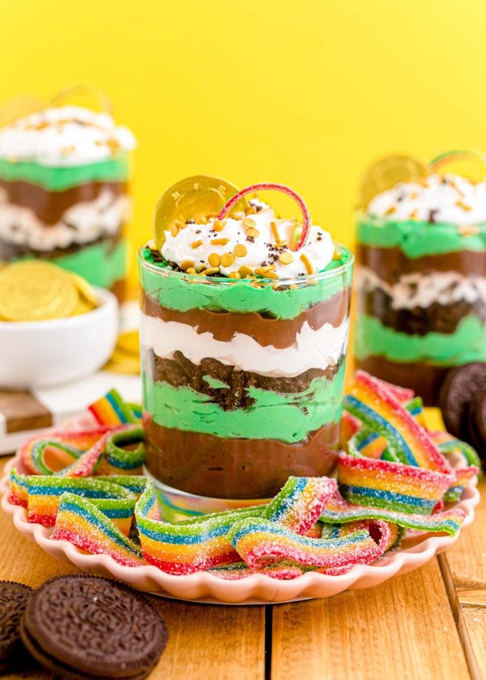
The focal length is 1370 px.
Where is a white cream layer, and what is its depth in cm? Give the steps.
Location: (248, 347)
Edges: (142, 340), (342, 353)
Size in pixels = sqrt((342 - 142)^2 + (353 - 340)^2) = 200 px
Physical size: about 7.4 cm
Depth = focal length * physical size / size in pixels = 1370 * 7.4 / 200 = 50.7 cm
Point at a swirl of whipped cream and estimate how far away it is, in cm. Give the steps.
Location: (247, 245)
Edges: (163, 244), (334, 249)
Size in pixels = sqrt((334 - 163)^2 + (249 - 244)^2) = 171 px
Physical size: about 6.4 cm
Depth = focal length * physical size / size in pixels = 1370 * 6.4 / 171 = 51.3 cm
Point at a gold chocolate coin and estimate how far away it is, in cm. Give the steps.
Location: (190, 203)
Edges: (153, 221), (230, 182)
Size in pixels = sqrt((230 - 153)^2 + (221 - 182)^2) = 86 px
Physical size: about 3.4 cm
Depth = focal length * physical size / size in pixels = 1370 * 3.4 / 86 = 54.2 cm
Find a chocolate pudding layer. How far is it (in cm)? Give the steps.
Location: (234, 461)
Edges: (146, 461), (335, 461)
Size in pixels = 335 - 146 = 189 px
Physical size: about 7.2 cm
Depth = focal length * physical size / size in pixels = 1370 * 7.2 / 189 = 52.2 cm
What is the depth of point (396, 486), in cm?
53.0
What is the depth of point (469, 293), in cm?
66.6
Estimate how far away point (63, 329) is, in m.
0.679
